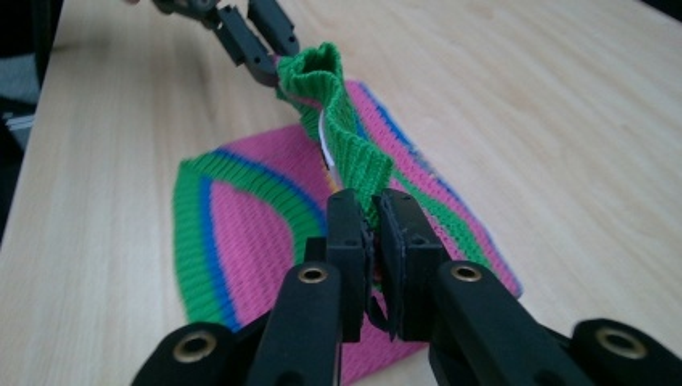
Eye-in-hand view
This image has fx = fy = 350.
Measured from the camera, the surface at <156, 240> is 0.200 m away.
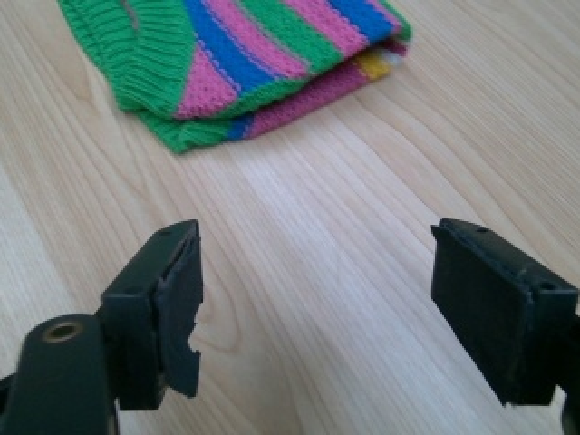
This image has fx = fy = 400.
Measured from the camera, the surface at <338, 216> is 0.160 m away.
